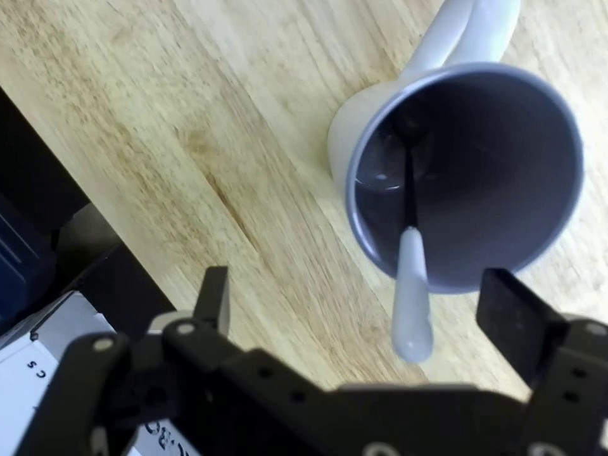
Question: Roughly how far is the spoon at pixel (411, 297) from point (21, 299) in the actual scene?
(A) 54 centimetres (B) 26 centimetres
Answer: A

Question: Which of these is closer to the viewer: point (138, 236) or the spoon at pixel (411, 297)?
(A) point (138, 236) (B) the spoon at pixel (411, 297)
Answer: B

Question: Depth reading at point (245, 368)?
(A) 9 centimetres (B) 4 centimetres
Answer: A

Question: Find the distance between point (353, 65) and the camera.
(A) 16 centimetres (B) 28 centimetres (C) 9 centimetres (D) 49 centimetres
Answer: B

